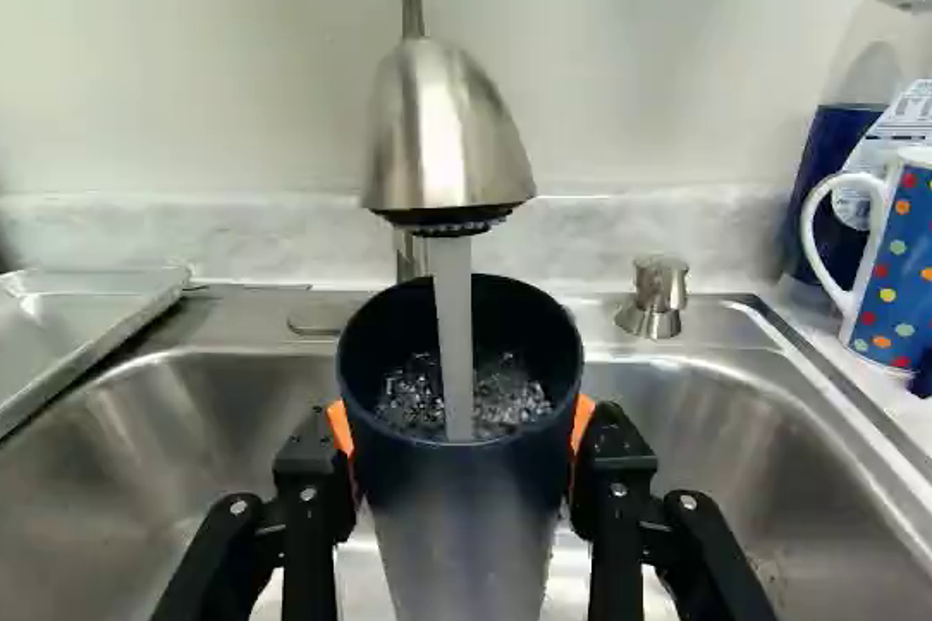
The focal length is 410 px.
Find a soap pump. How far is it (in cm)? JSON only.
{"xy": [652, 300], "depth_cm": 33.6}
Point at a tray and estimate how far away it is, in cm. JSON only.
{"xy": [23, 343], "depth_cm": 37.7}
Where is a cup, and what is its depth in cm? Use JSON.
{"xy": [458, 573], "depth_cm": 12.1}
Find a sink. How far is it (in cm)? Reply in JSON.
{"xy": [81, 489], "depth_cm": 30.4}
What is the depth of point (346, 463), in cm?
13.5
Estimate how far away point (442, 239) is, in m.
0.12
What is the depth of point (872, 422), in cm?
25.6
